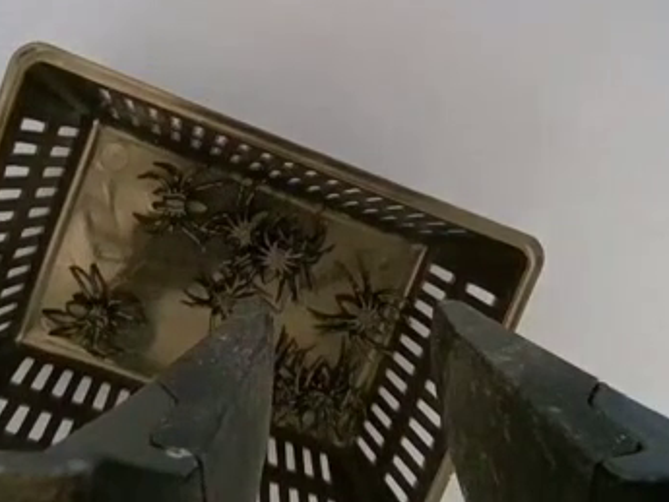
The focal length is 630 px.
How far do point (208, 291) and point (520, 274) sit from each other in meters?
0.105

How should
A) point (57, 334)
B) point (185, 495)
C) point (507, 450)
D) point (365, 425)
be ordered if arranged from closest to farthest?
1. point (185, 495)
2. point (507, 450)
3. point (57, 334)
4. point (365, 425)

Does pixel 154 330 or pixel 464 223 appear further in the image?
pixel 154 330

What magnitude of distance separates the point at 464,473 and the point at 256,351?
3.4cm

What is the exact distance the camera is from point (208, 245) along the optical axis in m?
0.219

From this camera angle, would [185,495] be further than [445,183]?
No

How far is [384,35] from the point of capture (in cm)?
22.1

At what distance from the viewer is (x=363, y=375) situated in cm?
23.9

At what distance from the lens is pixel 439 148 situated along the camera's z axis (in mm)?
232

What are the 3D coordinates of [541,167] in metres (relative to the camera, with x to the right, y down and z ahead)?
(0.077, -0.032, 0.242)

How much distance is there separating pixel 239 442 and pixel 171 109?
106mm

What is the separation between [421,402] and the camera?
8.18 inches

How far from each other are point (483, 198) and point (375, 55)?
6.7cm

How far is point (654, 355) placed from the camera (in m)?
0.268

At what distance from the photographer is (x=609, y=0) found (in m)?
0.236

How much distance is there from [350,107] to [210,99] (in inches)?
1.94

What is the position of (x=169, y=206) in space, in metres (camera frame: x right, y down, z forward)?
(-0.058, -0.016, 0.214)

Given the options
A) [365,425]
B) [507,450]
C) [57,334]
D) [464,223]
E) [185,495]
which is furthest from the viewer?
[365,425]

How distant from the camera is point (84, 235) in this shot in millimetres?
210

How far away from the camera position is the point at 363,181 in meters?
0.173

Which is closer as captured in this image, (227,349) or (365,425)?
(227,349)

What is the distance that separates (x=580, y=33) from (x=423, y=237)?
96 millimetres

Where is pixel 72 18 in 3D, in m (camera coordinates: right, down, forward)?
(-0.087, -0.077, 0.198)
